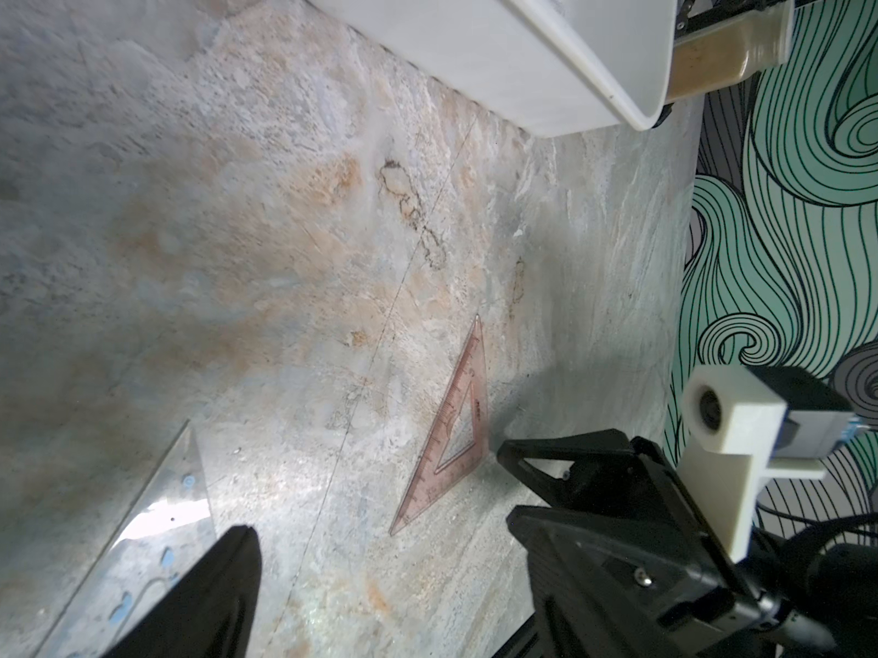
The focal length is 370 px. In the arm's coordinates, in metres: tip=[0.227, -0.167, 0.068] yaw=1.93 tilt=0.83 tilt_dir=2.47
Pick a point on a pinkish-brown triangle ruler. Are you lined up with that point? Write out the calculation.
Pinkish-brown triangle ruler: at (436, 474)
Going straight down, the gripper lands at: (284, 467)
Offset right in the image ≈ 0.090 m
Offset up in the image ≈ -0.031 m
Image right, in the arm's axes = (cos(yaw), sin(yaw)) = (cos(1.93), sin(1.93)) = (-0.352, 0.936)
Image up, in the arm's axes = (-sin(yaw), cos(yaw)) = (-0.936, -0.352)
Move = offset right × image right + offset up × image up = 0.090 × (-0.352, 0.936) + (-0.031) × (-0.936, -0.352) = (-0.003, 0.095) m
Goal = tip + move = (0.227, -0.167) + (-0.003, 0.095) = (0.224, -0.072) m
Length of the move = √((-0.003)² + 0.095²) = 0.095 m
Lined up (within 0.02 m)? 0.095 ≥ 0.02, so no
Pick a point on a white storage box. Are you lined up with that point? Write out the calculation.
White storage box: at (564, 64)
Going straight down, the gripper lands at: (284, 467)
Offset right in the image ≈ 0.086 m
Offset up in the image ≈ 0.143 m
Image right, in the arm's axes = (cos(yaw), sin(yaw)) = (cos(1.93), sin(1.93)) = (-0.352, 0.936)
Image up, in the arm's axes = (-sin(yaw), cos(yaw)) = (-0.936, -0.352)
Move = offset right × image right + offset up × image up = 0.086 × (-0.352, 0.936) + 0.143 × (-0.936, -0.352) = (-0.164, 0.030) m
Goal = tip + move = (0.227, -0.167) + (-0.164, 0.030) = (0.063, -0.137) m
Length of the move = √((-0.164)² + 0.030²) = 0.167 m
Lined up (within 0.02 m)? 0.167 ≥ 0.02, so no
